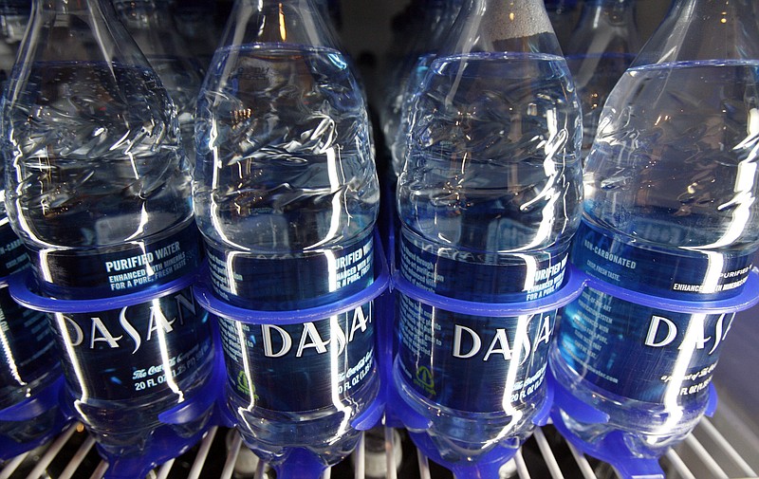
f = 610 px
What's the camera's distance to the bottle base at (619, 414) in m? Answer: 0.265 m
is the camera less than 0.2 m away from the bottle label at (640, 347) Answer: No
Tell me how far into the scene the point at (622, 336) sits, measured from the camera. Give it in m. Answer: 0.250 m
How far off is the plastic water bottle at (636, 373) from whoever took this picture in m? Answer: 0.252 m
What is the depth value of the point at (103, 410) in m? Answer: 0.255 m
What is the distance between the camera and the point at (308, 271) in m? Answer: 0.224 m
